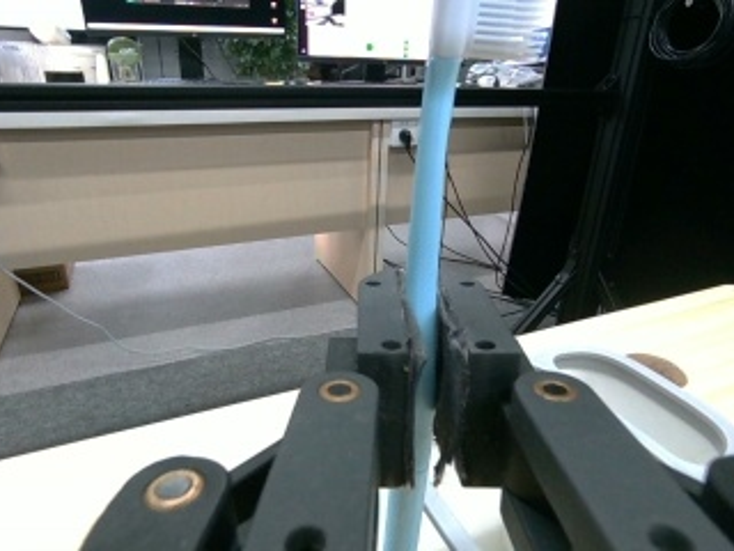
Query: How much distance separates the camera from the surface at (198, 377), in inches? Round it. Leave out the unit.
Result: 56
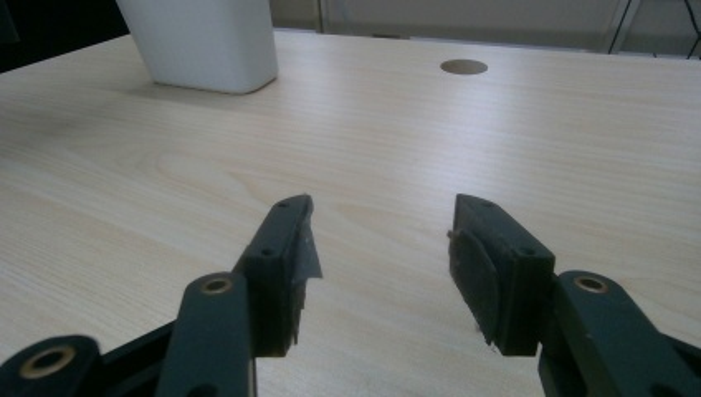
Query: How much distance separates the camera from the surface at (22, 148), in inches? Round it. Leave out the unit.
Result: 12
